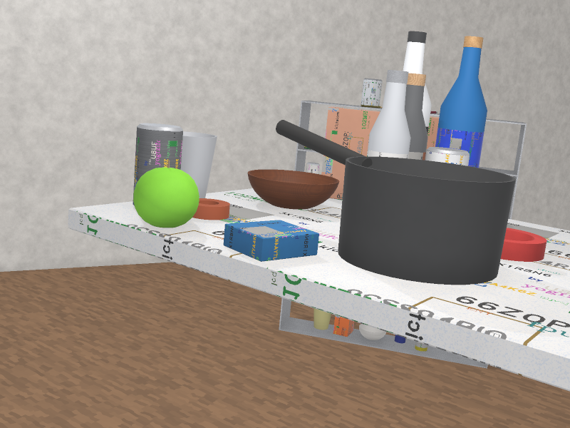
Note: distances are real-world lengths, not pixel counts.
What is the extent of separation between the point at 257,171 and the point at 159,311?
187.6cm

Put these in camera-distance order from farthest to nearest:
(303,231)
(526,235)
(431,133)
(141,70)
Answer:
1. (141,70)
2. (431,133)
3. (526,235)
4. (303,231)

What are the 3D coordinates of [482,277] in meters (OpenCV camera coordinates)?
(0.222, 0.071, 0.752)

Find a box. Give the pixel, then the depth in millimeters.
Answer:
[271, 240], 756 millimeters

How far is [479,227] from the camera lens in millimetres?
730

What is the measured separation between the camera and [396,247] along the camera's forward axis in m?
0.734

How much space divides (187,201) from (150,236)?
6.4 centimetres

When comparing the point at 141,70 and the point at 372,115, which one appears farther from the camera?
the point at 141,70

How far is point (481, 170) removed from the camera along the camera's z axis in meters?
0.861

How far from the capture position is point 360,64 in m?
4.015

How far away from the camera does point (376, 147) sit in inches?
37.91

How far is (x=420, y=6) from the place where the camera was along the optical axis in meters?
4.146

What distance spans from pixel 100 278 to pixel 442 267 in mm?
2760

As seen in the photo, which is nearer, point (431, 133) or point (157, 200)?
point (157, 200)

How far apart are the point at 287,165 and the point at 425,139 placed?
2895mm

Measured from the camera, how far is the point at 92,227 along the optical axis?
91.0 centimetres

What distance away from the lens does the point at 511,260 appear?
87.6 centimetres

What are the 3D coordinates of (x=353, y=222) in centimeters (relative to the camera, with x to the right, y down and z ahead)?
(7.9, 1.0, 77.5)
